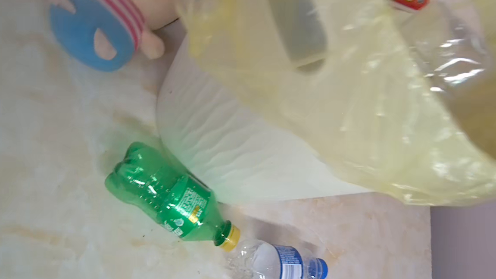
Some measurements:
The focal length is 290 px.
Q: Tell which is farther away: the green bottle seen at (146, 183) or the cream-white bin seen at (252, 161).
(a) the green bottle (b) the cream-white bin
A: (a)
